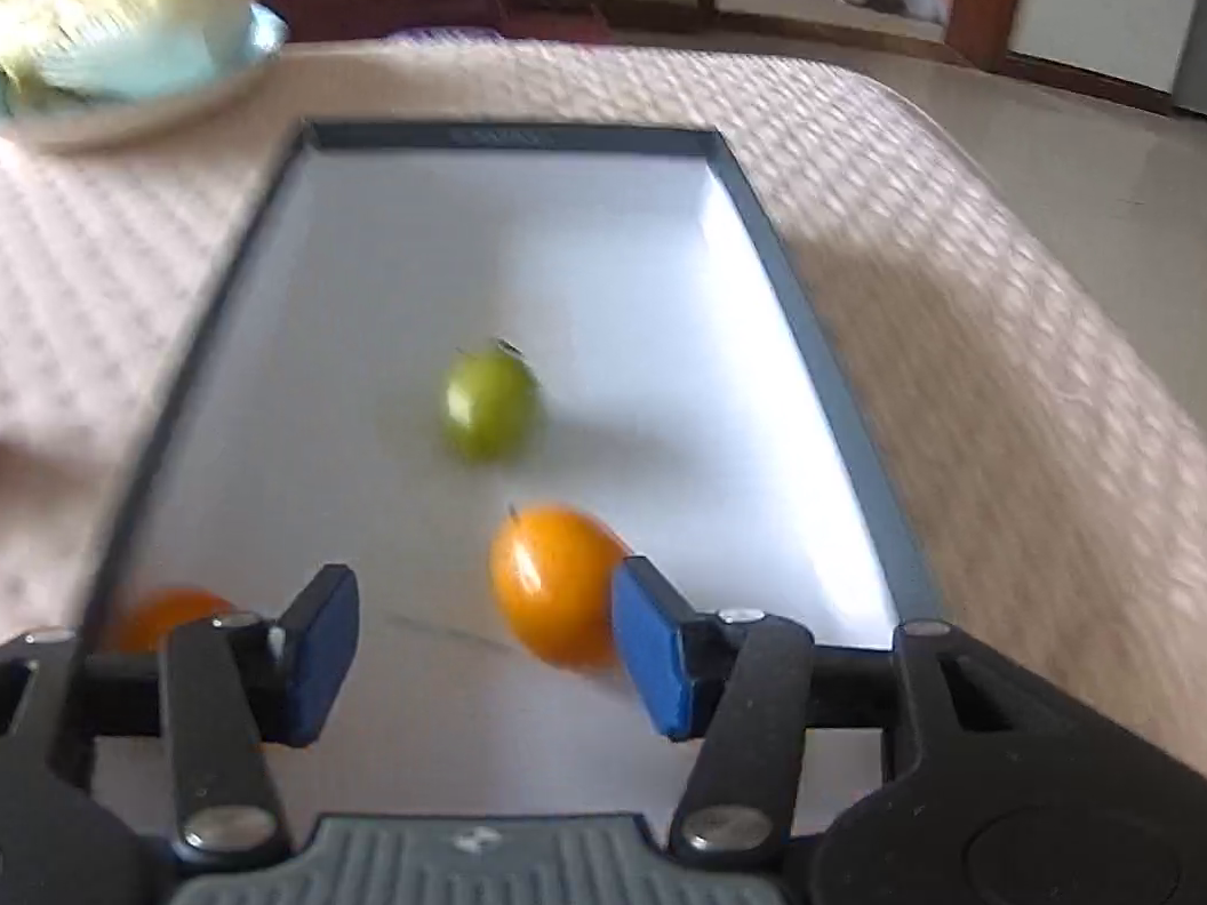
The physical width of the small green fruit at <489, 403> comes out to 2.7 centimetres.
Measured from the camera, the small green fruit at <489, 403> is 22.6 centimetres away.
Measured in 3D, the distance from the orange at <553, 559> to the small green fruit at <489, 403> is 6.4 centimetres.
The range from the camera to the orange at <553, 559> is 17.1 centimetres.
